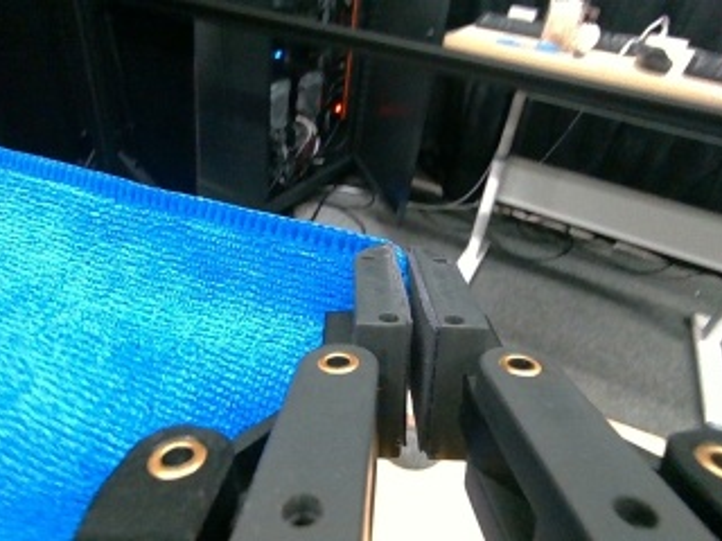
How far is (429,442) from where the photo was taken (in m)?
0.082

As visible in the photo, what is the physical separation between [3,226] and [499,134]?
5.825 ft

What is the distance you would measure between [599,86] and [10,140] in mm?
1337

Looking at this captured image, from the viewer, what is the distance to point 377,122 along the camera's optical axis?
68.93 inches

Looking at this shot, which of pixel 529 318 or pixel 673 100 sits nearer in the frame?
pixel 673 100

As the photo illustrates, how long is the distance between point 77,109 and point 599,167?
5.401 ft

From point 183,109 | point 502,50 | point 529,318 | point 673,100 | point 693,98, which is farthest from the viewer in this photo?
point 529,318

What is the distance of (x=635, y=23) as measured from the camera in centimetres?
145.1

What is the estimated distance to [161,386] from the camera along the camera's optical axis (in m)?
0.156

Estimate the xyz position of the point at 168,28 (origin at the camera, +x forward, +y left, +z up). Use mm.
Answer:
(1224, 485, 610)

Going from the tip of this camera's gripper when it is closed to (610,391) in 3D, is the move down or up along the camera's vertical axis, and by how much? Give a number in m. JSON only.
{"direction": "down", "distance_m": 0.307}

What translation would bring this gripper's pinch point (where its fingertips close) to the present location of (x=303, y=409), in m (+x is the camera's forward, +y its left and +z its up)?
(-0.051, 0.016, -0.011)

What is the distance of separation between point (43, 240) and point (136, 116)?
1379mm

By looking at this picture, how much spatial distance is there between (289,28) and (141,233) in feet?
2.889

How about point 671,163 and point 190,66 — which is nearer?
point 190,66

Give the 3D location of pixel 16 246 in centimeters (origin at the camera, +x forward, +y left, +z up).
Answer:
(20.0, 14.2, 1.0)

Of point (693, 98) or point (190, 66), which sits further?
point (190, 66)

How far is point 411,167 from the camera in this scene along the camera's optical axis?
58.13 inches

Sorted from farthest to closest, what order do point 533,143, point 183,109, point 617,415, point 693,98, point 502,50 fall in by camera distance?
point 533,143 → point 183,109 → point 617,415 → point 502,50 → point 693,98

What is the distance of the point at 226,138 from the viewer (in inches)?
56.71

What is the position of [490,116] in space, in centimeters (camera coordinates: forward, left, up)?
(175.4, -46.4, 55.4)

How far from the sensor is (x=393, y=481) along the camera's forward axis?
317 mm

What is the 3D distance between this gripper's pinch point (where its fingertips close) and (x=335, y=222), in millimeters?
1704

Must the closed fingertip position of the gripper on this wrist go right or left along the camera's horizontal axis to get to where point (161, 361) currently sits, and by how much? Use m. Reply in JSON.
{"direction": "left", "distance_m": 0.075}

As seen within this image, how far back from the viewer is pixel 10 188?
22.1 centimetres

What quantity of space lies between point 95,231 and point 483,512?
186mm

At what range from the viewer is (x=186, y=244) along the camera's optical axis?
185 mm
